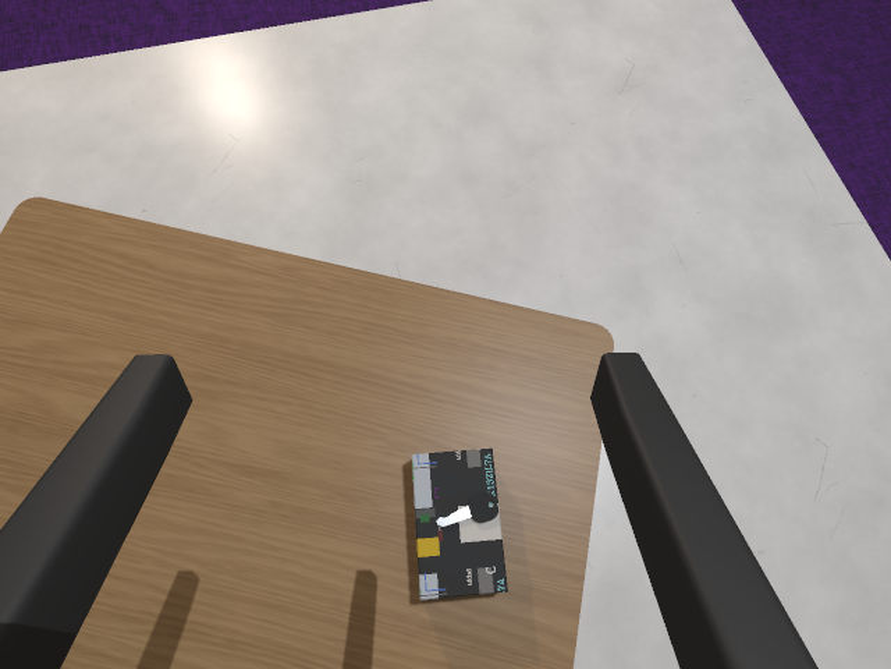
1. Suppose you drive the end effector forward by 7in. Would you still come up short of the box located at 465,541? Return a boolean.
False
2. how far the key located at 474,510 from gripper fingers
About 10.1in.
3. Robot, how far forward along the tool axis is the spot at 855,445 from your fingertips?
About 6.5in.
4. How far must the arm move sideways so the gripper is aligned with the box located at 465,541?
Right by 1.0in.
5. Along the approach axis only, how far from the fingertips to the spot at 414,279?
About 10.8in.
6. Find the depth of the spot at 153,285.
About 16.7in.
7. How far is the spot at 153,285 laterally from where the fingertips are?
Left by 8.4in.
